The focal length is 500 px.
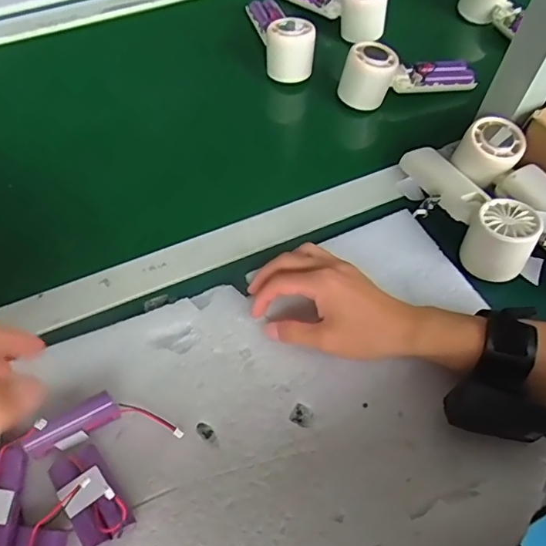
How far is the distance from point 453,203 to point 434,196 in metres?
0.019

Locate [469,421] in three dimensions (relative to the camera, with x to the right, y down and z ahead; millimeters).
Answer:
(140, 107, 364)

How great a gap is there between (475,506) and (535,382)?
9.9cm

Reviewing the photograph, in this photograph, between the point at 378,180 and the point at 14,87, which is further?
the point at 14,87

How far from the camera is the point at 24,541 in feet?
1.032

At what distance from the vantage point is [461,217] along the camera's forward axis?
48.5 centimetres

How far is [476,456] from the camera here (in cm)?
37.6

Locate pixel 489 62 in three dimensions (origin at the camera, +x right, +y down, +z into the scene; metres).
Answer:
(0.298, -0.290, 0.725)

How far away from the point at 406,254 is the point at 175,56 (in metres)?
0.416

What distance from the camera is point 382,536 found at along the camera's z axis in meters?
0.344

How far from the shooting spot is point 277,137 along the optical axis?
0.673 metres

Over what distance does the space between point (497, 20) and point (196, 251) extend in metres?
0.539

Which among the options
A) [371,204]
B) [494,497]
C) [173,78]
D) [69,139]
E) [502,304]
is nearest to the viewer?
[494,497]

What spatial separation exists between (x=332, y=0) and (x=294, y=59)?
14.8 centimetres

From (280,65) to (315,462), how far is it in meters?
0.452

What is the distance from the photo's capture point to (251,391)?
39.9 centimetres

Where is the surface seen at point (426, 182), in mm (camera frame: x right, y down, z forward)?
(151, -89, 508)

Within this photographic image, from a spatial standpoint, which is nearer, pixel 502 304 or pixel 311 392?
pixel 311 392

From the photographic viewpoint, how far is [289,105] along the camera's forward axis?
0.637 meters

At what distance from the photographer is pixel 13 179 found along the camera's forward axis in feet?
2.558

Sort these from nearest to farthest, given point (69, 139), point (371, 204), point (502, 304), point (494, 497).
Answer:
point (494, 497), point (502, 304), point (371, 204), point (69, 139)

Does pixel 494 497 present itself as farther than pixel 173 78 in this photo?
No

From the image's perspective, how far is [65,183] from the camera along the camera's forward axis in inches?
31.00
